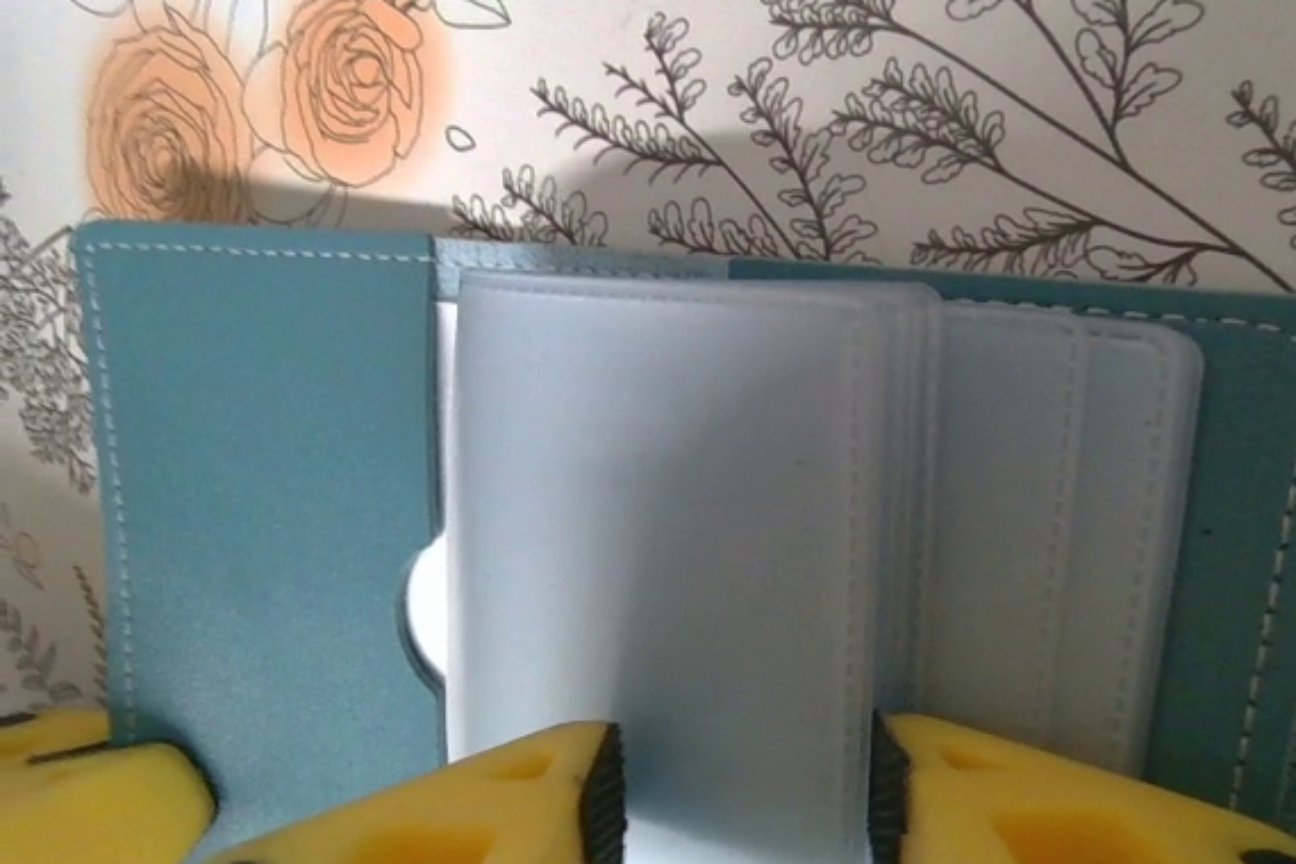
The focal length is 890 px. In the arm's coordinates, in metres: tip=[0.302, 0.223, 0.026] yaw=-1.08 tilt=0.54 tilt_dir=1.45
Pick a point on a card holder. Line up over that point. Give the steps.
Card holder: at (669, 501)
Where the gripper would land: (747, 756)
Gap right in the image ≈ -0.008 m
Gap up in the image ≈ 0.028 m
Image right, in the arm's axes = (cos(yaw), sin(yaw)) = (cos(-1.08), sin(-1.08)) = (0.471, -0.882)
Image up, in the arm's axes = (-sin(yaw), cos(yaw)) = (0.882, 0.471)
Move = gap right · image right + gap up · image up = -0.008 · (0.471, -0.882) + 0.028 · (0.882, 0.471) = (0.021, 0.020) m
New position = tip + move = (0.302, 0.223) + (0.021, 0.020) = (0.323, 0.243) m
Distance to move = √(0.021² + 0.020²) = 0.029 m
Lined up to begin with (within 0.02 m)? 0.029 ≥ 0.02, so no
